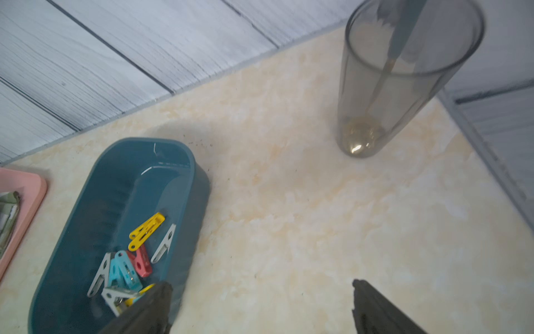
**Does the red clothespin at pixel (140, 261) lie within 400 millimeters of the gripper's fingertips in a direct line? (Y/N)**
Y

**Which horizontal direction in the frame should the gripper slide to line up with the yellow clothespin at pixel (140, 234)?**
left

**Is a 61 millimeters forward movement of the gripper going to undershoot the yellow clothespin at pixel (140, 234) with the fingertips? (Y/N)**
Y

